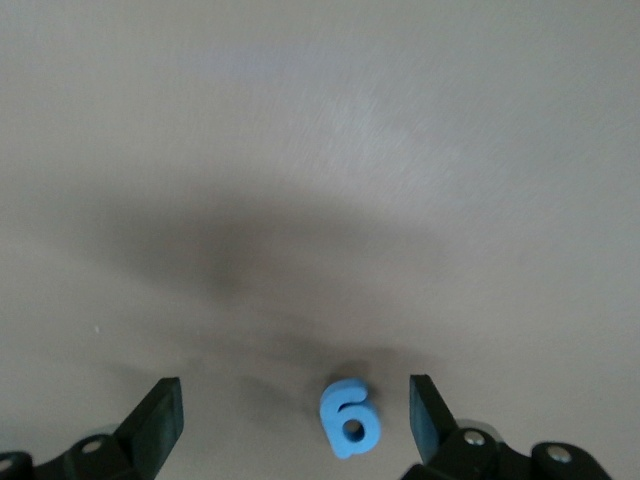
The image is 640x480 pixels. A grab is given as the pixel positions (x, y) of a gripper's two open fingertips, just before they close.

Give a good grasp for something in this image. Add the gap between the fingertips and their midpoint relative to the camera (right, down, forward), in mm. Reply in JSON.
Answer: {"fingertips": [[302, 431], [396, 396]], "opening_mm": 46, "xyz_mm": [12, 78, 175]}

